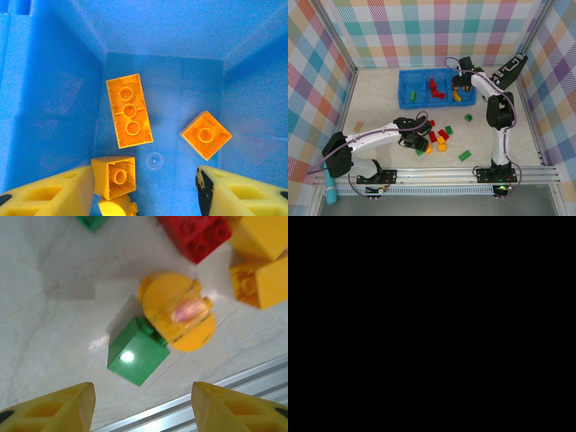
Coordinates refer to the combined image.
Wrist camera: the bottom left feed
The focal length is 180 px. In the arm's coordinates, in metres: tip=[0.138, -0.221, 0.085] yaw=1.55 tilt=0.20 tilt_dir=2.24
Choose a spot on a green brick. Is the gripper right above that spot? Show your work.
Green brick: pixel (137, 356)
Going straight down, the gripper lands at: (133, 353)
Error right in the picture ≈ 0.003 m
Error up in the picture ≈ -0.003 m
Picture right, in the arm's axes = (cos(yaw), sin(yaw)) = (cos(1.55), sin(1.55)) = (0.021, 1.000)
Picture up, in the arm's axes = (-sin(yaw), cos(yaw)) = (-1.000, 0.021)
Move = error right · picture right + error up · picture up = 0.003 · (0.021, 1.000) + (-0.003) · (-1.000, 0.021) = (0.003, 0.003) m
Goal = tip + move = (0.138, -0.221) + (0.003, 0.003) = (0.141, -0.218) m
Distance to move = √(0.003² + 0.003²) = 0.004 m
Lined up (within 0.02 m)? 0.004 < 0.02, so yes
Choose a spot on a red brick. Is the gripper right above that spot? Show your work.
Red brick: pixel (195, 234)
Going straight down, the gripper lands at: (133, 353)
Error right in the picture ≈ 0.044 m
Error up in the picture ≈ 0.082 m
Picture right, in the arm's axes = (cos(yaw), sin(yaw)) = (cos(1.55), sin(1.55)) = (0.021, 1.000)
Picture up, in the arm's axes = (-sin(yaw), cos(yaw)) = (-1.000, 0.021)
Move = error right · picture right + error up · picture up = 0.044 · (0.021, 1.000) + 0.082 · (-1.000, 0.021) = (-0.081, 0.046) m
Goal = tip + move = (0.138, -0.221) + (-0.081, 0.046) = (0.057, -0.175) m
Distance to move = √((-0.081)² + 0.046²) = 0.093 m
Lined up (within 0.02 m)? 0.093 ≥ 0.02, so no
